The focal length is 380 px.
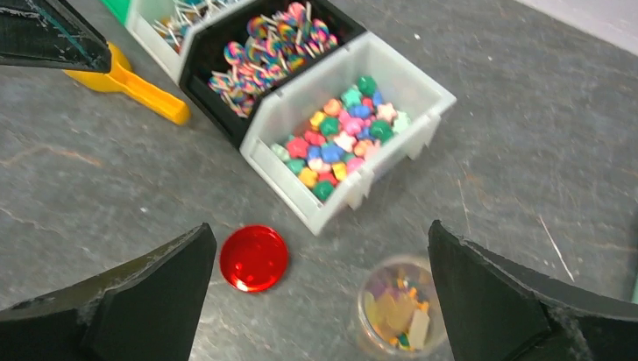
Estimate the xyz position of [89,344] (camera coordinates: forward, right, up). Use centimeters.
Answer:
(7.0, -4.3, -3.1)

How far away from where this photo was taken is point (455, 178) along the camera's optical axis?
1.337ft

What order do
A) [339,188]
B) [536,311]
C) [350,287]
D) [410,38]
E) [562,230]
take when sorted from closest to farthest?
[536,311]
[339,188]
[350,287]
[562,230]
[410,38]

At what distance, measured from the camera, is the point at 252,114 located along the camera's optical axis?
0.371 m

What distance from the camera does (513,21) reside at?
0.518 metres

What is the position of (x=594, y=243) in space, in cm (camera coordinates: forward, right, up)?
(37.2, 27.7, -6.3)

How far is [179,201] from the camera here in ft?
1.311

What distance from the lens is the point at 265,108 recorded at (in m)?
0.361

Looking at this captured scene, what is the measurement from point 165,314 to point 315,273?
0.268 meters

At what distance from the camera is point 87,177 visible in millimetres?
414

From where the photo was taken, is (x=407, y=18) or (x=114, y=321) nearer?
(x=114, y=321)

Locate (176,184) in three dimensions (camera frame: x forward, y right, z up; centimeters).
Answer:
(40.8, -15.3, -0.4)

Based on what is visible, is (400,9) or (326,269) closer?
(326,269)

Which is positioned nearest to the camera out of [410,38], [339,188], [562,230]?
[339,188]

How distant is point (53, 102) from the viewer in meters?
0.462

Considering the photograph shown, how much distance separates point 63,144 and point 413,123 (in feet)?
1.273

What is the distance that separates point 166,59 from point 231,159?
0.142m

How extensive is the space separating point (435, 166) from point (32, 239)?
425 millimetres

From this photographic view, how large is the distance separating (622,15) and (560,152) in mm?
234

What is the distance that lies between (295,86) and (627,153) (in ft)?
1.242

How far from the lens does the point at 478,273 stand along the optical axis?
100 millimetres

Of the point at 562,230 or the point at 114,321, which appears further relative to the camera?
the point at 562,230

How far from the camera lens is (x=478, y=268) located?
0.100 m
